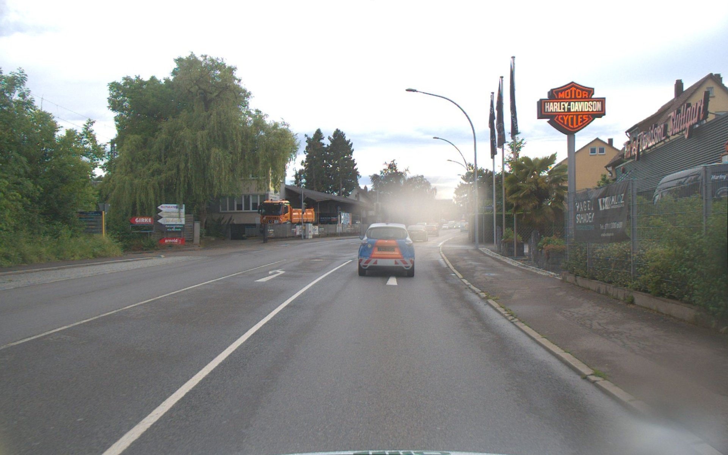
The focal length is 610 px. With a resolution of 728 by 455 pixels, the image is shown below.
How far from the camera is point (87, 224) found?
28972 mm

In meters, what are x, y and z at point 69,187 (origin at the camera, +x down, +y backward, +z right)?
(-1.66, -29.61, -14.54)

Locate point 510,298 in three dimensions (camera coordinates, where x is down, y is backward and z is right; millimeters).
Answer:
(1378, -11870, 2734)

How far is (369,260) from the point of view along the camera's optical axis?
1756cm

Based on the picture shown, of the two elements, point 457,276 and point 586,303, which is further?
point 457,276

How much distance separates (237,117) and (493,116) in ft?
70.4

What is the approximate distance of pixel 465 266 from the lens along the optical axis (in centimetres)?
2085

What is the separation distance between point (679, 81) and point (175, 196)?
41061 millimetres

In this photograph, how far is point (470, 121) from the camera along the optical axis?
34.2m

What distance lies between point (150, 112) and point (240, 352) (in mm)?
46501

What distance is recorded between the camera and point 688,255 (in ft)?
29.5

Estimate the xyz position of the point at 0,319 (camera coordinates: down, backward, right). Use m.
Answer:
(1.36, -9.11, -5.50)

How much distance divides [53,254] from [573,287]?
20.5m

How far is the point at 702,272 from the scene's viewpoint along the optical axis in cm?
820

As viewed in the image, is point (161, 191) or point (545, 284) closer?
point (545, 284)

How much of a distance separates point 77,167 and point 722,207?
26.8 meters

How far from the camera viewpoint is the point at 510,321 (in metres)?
9.62

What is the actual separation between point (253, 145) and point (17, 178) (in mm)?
26458

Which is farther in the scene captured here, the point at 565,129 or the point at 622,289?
the point at 565,129

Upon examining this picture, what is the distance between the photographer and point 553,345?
24.9 ft

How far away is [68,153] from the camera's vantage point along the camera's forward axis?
29.0m

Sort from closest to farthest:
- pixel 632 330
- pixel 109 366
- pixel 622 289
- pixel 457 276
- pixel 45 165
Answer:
pixel 109 366, pixel 632 330, pixel 622 289, pixel 457 276, pixel 45 165

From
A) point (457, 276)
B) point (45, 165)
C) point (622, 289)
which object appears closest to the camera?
point (622, 289)
